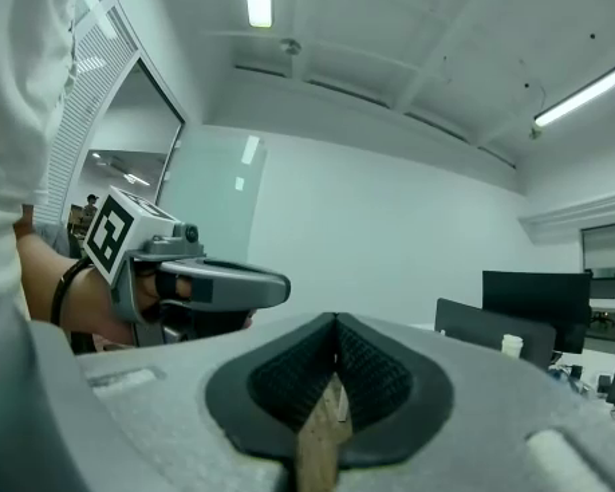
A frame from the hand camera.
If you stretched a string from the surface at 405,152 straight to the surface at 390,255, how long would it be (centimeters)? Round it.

about 140 centimeters

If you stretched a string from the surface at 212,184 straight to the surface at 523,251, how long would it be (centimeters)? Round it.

about 454 centimeters

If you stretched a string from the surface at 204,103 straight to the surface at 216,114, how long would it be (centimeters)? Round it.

about 24 centimeters

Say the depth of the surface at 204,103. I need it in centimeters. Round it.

about 189 centimeters

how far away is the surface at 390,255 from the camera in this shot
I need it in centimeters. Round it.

about 209 centimeters

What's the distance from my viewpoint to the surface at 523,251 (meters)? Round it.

about 2.24 meters

